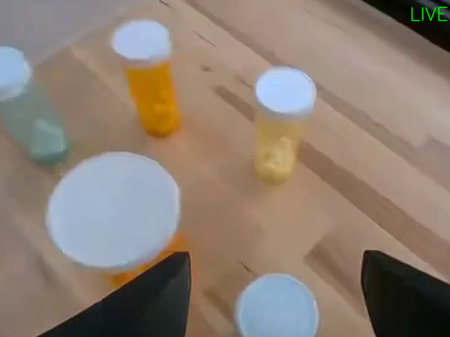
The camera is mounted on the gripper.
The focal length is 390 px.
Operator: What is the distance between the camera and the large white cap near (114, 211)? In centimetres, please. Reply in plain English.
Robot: That's 13.2cm.
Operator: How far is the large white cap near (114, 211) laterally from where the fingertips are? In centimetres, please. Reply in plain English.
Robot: It's 5.6cm to the left.
